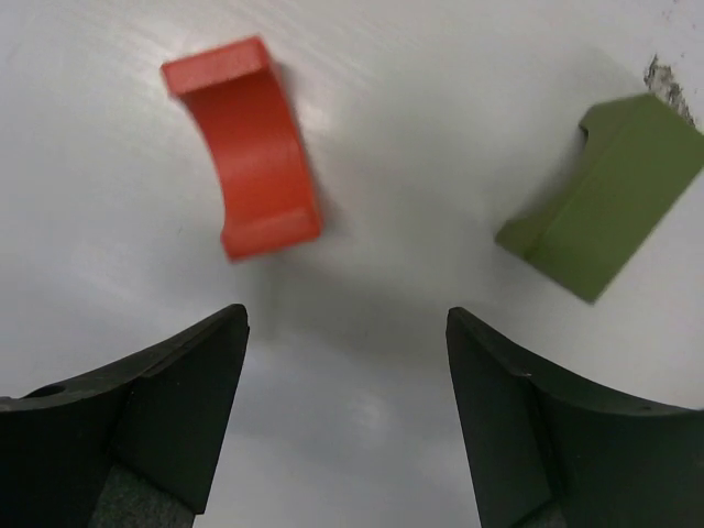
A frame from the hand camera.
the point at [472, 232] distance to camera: 0.160 meters
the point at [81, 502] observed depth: 0.067 meters
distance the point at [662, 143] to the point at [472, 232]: 0.064 meters
